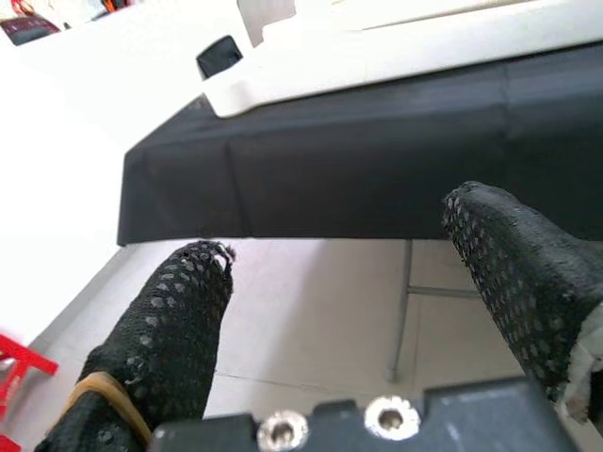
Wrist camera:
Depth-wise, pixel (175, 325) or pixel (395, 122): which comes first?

pixel (175, 325)

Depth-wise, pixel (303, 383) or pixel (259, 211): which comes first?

pixel (259, 211)

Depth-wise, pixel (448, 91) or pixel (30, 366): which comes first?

pixel (448, 91)

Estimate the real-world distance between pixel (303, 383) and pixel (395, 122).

0.710 m

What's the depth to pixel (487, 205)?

0.084 m

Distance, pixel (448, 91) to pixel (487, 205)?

0.259 m

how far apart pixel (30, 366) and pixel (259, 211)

1.206 m

